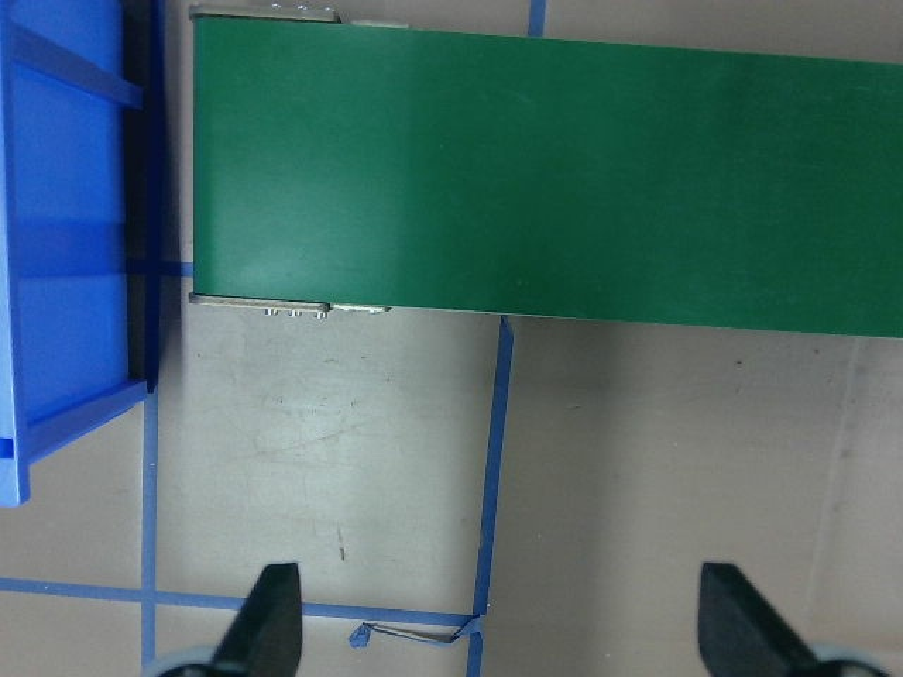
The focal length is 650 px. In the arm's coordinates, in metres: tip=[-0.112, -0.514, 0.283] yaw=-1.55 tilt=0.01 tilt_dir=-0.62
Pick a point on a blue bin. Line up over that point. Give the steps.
Blue bin: at (64, 344)
Spot straight below the gripper: (473, 381)
Error right in the image: about -0.230 m
Error up in the image: about 0.040 m
Image right, in the arm's axes = (cos(yaw), sin(yaw)) = (cos(-1.55), sin(-1.55)) = (0.021, -1.000)
Image up, in the arm's axes = (-sin(yaw), cos(yaw)) = (1.000, 0.021)
Move = error right * image right + error up * image up = -0.230 * (0.021, -1.000) + 0.040 * (1.000, 0.021) = (0.035, 0.231) m
Goal = tip + move = (-0.112, -0.514) + (0.035, 0.231) = (-0.077, -0.283) m
Length of the move = sqrt(0.035^2 + 0.231^2) = 0.234 m
Lined up to begin with (within 0.02 m)? 0.234 >= 0.02, so no
